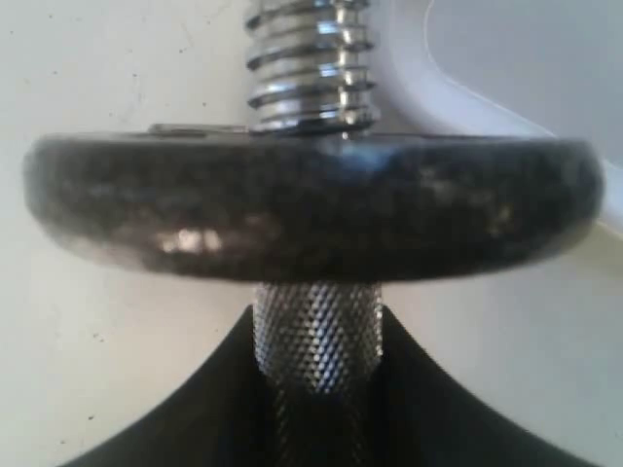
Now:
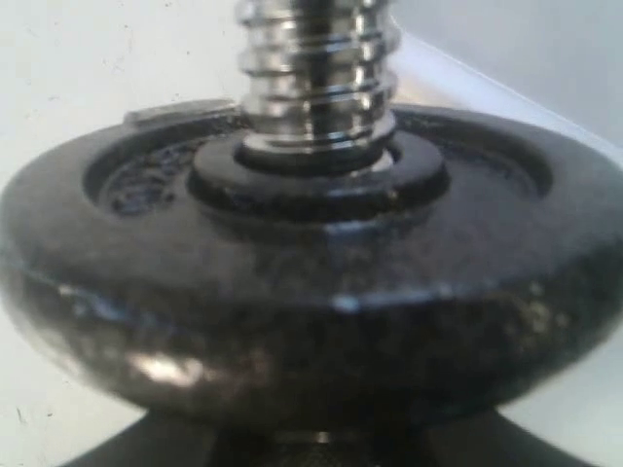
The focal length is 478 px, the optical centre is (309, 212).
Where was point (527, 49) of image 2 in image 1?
[598, 92]
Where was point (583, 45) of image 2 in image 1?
out of view
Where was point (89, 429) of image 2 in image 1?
out of view
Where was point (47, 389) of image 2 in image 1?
out of view
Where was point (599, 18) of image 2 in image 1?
out of view
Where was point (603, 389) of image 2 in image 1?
out of view
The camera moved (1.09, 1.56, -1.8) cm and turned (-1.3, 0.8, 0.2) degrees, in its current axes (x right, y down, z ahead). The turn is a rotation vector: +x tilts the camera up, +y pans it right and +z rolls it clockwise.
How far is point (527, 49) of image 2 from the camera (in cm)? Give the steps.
Match in image 1: (598, 92)
Lens distortion: small
Corrected for the turn = (598, 92) rotated by (1.3, -0.8, -0.2) degrees = (590, 80)
Disparity in x = 590 - 527 = 63 px
Pixels from centre = 590 - 309 = 281 px
Depth = (focal length × move right - pixels from centre × move ahead) / disparity = (478 × 1.09 - 281 × (-1.8)) / 63 = (521.02 - (-505.8)) / 63 = 1026.82 / 63 = 16.3 cm
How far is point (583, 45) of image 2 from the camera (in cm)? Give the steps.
Match in image 1: out of view, so can't triangulate
Depth by eye ≈ 16.4 cm
